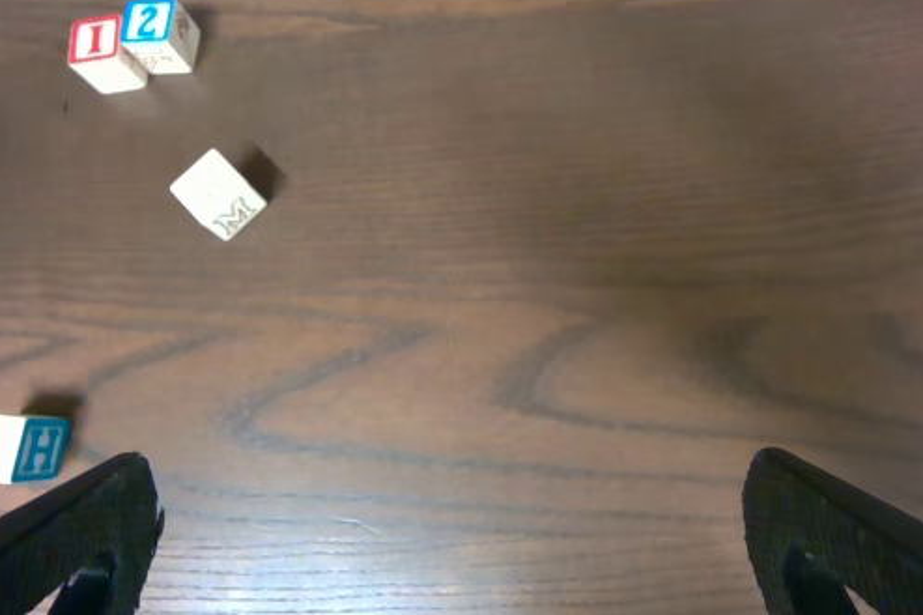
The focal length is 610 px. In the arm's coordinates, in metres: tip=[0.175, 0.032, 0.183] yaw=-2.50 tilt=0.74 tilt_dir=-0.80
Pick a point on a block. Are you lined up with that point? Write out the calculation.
Block: pixel (12, 445)
Going straight down, the gripper lands at: (491, 477)
Offset right in the picture ≈ -0.222 m
Offset up in the picture ≈ 0.011 m
Picture right, in the arm's axes = (cos(yaw), sin(yaw)) = (cos(-2.50), sin(-2.50)) = (-0.801, -0.598)
Picture up, in the arm's axes = (-sin(yaw), cos(yaw)) = (0.598, -0.801)
Move = offset right * picture right + offset up * picture up = -0.222 * (-0.801, -0.598) + 0.011 * (0.598, -0.801) = (0.184, 0.124) m
Target = tip + move = (0.175, 0.032) + (0.184, 0.124) = (0.359, 0.156) m
Distance to move = sqrt(0.184^2 + 0.124^2) = 0.222 m
Lined up (within 0.02 m)? 0.222 >= 0.02, so no
